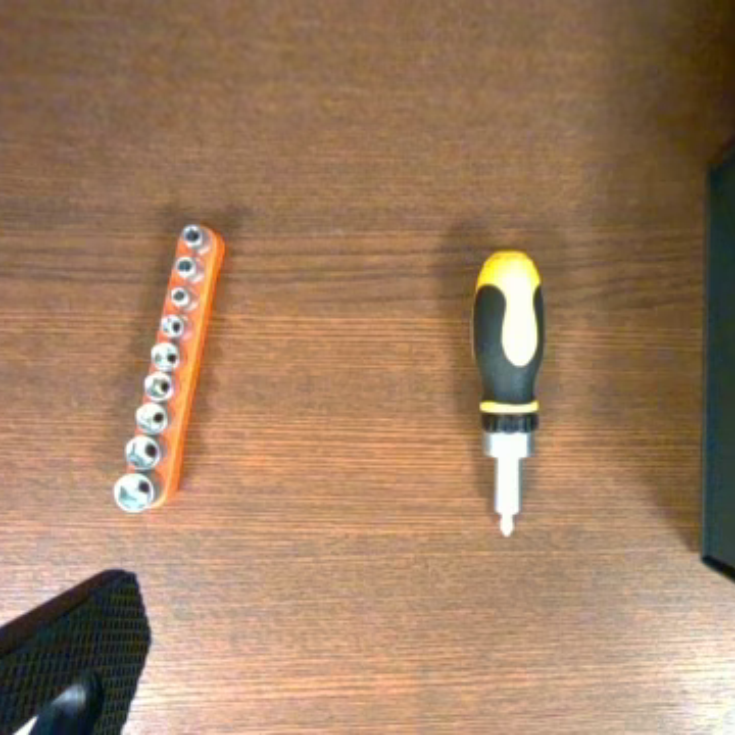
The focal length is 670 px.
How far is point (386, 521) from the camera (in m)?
0.291
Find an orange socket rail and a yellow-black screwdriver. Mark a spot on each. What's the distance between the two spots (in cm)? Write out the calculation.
Orange socket rail: at (145, 486), depth: about 27.0 cm
Yellow-black screwdriver: at (505, 317), depth: about 26.8 cm
Offset across the image: about 16.2 cm
Depth offset = 27.0 - 26.8 = 0.2 cm
Straight-line distance = sqrt(offset across the image^2 + depth offset^2) = sqrt(16.2^2 + 0.2^2) = 16.2 cm
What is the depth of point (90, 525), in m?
0.284
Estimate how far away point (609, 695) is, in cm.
29.5
